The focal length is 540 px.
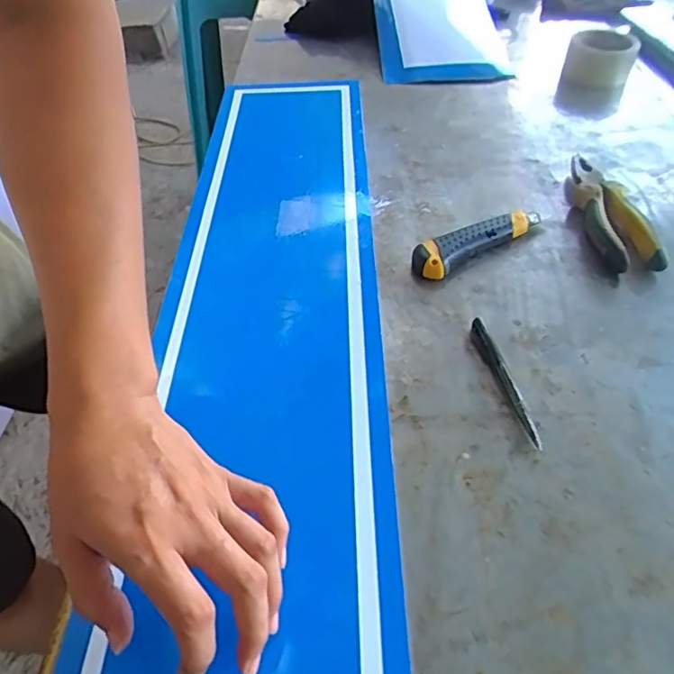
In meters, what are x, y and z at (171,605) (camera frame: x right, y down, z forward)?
(-0.080, 0.130, 0.261)

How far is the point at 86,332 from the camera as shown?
305 millimetres

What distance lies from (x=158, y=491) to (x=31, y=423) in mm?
1222

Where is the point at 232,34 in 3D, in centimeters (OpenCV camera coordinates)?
(-47.9, -138.0, 246.9)

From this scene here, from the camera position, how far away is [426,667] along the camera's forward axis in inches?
12.06

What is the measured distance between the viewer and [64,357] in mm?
303

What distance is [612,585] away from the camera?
1.081 ft

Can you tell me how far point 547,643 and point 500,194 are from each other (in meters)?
0.459

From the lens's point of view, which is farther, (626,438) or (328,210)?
(328,210)

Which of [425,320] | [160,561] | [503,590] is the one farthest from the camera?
[425,320]

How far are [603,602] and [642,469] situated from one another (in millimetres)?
105

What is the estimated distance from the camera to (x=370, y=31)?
0.867 m

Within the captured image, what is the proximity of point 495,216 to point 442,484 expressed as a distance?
0.994ft

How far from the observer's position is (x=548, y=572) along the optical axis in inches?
13.25

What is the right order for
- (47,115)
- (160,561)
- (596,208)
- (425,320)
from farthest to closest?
(596,208) > (425,320) > (47,115) > (160,561)

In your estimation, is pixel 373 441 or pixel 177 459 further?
pixel 373 441

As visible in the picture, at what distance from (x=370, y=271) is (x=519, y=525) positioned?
269mm

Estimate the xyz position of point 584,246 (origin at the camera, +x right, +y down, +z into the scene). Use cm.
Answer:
(25.1, -9.2, 54.9)

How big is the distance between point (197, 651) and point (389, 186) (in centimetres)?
49.3

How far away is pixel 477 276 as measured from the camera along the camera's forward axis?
1.709ft

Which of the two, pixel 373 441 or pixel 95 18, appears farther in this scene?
pixel 373 441

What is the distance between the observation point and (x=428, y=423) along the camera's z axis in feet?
1.360

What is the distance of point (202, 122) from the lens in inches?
58.29
